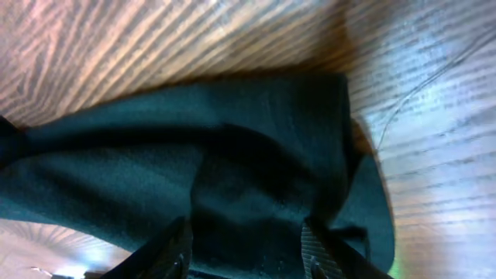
Relative to my fingers, the black garment at (194, 156) is on my left.
The estimated depth of the black garment at (194, 156) from the camera is 4.3 in.
Aligning the fingers with the black garment at (194, 156), as seen in the wrist camera, takes a vertical move of 0.8 in up.
